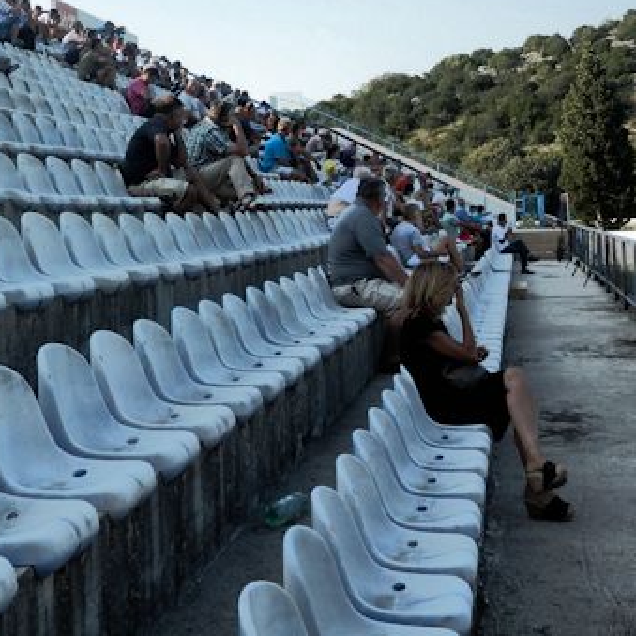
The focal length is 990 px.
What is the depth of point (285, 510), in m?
2.851
